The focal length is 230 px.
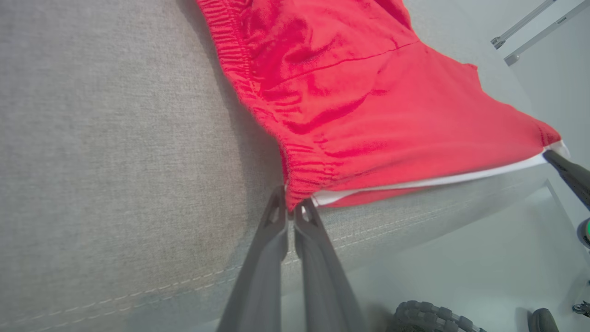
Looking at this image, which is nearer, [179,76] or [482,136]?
[179,76]

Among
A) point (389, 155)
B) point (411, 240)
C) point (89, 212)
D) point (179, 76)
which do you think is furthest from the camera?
point (411, 240)

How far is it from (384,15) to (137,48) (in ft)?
0.725

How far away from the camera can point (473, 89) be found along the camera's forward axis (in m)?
0.248

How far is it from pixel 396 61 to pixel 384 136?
0.097 meters

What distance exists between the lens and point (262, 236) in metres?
0.077

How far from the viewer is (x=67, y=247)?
0.094 m

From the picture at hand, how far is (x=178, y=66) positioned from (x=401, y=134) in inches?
6.03

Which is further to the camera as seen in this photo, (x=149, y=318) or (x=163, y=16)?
(x=163, y=16)

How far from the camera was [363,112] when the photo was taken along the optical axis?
166 mm

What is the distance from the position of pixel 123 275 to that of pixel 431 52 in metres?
0.323

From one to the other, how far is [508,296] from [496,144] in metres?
0.850

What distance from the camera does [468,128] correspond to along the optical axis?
0.211 metres

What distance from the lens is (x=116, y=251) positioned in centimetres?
10.2

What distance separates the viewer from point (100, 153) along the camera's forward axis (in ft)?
0.346

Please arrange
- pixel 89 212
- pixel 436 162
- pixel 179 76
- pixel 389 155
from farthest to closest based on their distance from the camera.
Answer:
pixel 436 162 > pixel 389 155 > pixel 179 76 > pixel 89 212

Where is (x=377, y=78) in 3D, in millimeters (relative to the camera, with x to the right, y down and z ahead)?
(67, -80, 185)

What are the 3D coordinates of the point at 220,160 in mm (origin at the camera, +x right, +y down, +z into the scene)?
(-43, -9, 130)

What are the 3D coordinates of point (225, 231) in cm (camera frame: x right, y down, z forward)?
(-3.9, 3.1, 12.5)

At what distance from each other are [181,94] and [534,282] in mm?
1290

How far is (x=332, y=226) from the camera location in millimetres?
155

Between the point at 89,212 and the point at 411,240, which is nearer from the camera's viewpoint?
the point at 89,212

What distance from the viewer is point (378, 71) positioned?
0.185m
